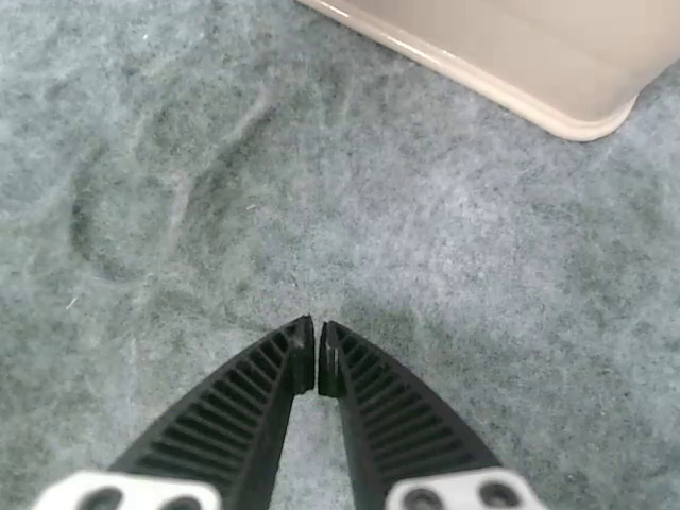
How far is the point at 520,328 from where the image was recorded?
15.0cm

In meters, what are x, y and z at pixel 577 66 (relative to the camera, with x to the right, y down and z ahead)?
(0.071, -0.054, 0.142)

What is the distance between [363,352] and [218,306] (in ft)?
0.186

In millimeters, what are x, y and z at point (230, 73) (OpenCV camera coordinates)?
(-37, -62, 171)

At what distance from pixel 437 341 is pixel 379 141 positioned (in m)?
0.069

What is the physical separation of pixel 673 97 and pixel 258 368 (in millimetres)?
164

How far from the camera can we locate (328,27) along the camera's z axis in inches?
6.85

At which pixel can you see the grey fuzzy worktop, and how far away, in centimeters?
[150, 181], 16.3 centimeters

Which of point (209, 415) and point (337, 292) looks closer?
point (209, 415)

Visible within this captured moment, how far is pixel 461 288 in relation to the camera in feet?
0.504

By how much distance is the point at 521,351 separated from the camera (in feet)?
0.489

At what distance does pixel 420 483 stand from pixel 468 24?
0.132 meters

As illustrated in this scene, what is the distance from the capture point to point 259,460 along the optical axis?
0.290 feet

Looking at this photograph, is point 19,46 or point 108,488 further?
point 19,46

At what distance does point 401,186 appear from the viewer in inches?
6.34

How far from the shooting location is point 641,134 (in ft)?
0.533

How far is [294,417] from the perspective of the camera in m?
0.145

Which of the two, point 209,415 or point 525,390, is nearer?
point 209,415
